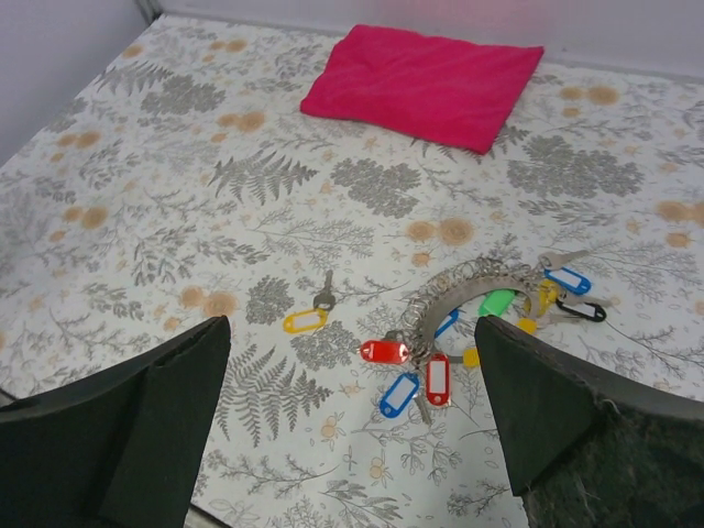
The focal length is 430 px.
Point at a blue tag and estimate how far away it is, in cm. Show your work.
Location: (407, 384)
Edges: (384, 415), (414, 374)
Span in the image = sqrt((414 - 384)**2 + (415 - 374)**2) = 51 px
Physical span ~ 4.8 cm
Distance = focal length * physical span / span in the image = 430 * 4.8 / 51 = 40.5 cm
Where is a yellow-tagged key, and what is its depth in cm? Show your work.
Location: (309, 319)
Edges: (282, 325), (327, 316)
Span in the image = sqrt((327 - 282)**2 + (325 - 316)**2) = 46 px
Physical span ~ 5.0 cm
Distance = focal length * physical span / span in the image = 430 * 5.0 / 46 = 46.7 cm
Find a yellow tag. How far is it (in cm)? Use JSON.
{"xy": [468, 362], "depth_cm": 41.9}
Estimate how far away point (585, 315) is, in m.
0.423
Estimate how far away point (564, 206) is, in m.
0.498
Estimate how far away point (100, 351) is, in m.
0.489
